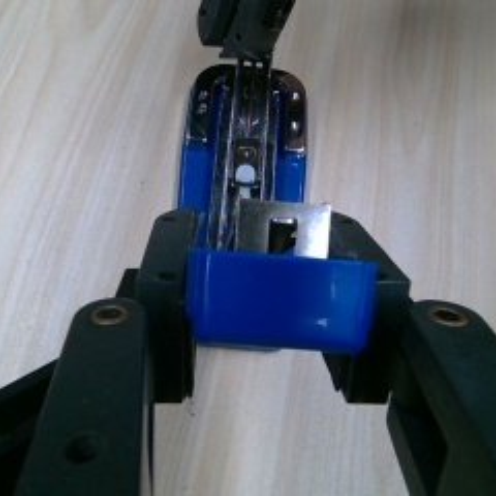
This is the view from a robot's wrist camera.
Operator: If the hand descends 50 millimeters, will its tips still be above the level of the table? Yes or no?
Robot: yes
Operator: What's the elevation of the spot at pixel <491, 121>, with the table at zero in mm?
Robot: roughly 0 millimeters
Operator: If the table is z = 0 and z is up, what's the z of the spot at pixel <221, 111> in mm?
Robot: roughly 19 millimeters
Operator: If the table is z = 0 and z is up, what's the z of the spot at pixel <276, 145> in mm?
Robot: roughly 17 millimeters
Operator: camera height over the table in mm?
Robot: roughly 181 millimeters
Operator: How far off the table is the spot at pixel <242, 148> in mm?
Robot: roughly 24 millimeters
